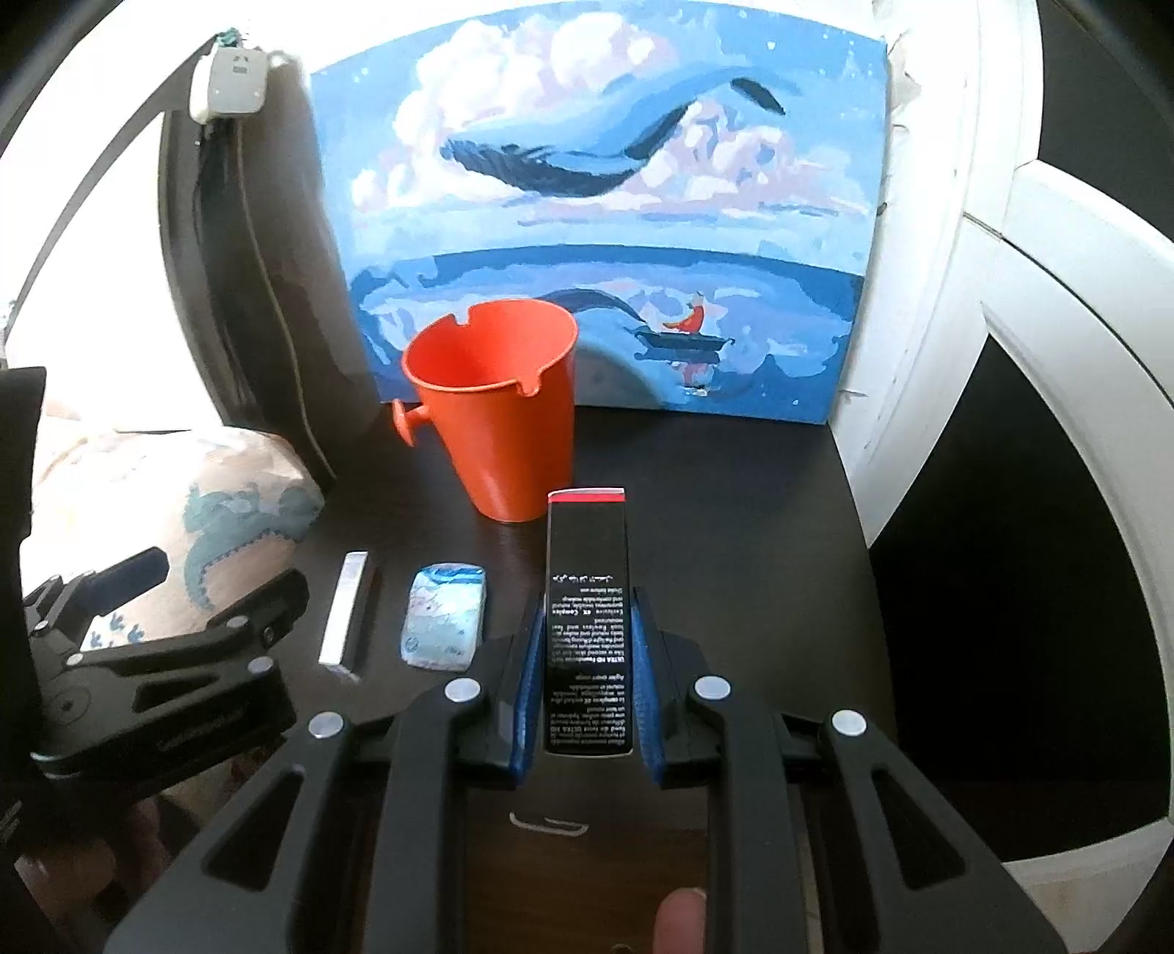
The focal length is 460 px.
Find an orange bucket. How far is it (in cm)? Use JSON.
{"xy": [500, 412], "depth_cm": 26.8}
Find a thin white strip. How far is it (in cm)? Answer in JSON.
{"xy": [345, 618], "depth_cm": 29.4}
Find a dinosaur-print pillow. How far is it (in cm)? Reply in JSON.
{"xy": [221, 514], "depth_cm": 31.4}
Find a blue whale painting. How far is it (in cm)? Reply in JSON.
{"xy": [602, 221], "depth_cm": 32.1}
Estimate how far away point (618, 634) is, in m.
0.105
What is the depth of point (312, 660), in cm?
29.1
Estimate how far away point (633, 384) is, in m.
0.431
